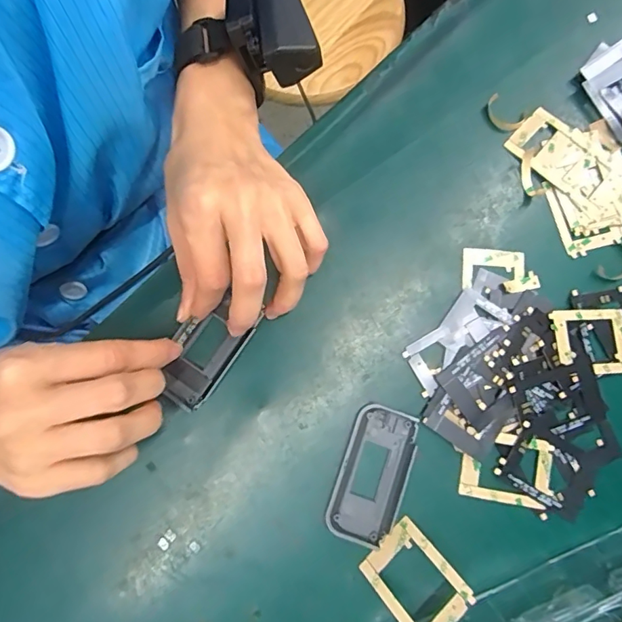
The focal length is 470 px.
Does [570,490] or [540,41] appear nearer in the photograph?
[570,490]

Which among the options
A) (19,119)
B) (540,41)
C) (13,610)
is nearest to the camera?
(19,119)

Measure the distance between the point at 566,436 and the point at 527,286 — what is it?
0.093 m

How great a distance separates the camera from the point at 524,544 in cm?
28.5

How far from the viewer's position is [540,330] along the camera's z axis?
0.948 ft

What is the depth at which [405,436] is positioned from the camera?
11.31 inches

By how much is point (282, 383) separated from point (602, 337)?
20.3 centimetres

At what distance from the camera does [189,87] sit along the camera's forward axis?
27.3 centimetres

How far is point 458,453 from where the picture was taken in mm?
288

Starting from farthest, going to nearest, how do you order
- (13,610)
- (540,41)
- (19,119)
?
(540,41)
(13,610)
(19,119)

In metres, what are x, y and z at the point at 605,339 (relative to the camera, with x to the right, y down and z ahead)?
(0.185, 0.017, 0.296)

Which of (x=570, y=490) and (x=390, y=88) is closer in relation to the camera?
(x=570, y=490)

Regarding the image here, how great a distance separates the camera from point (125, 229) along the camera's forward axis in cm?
38.8

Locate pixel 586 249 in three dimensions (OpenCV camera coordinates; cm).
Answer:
(18.1, -4.1, 30.7)

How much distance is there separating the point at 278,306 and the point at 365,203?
0.089m

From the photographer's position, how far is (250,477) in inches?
11.32

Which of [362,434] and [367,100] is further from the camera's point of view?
[367,100]

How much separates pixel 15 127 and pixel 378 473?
0.256 metres

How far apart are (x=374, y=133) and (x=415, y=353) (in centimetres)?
14.7

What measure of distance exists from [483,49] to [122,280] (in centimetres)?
33.5

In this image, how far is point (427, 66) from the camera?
31.9 cm

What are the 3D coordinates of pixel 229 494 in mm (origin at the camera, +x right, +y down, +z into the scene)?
(-48, 107, 287)

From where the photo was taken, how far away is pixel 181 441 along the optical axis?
290 mm
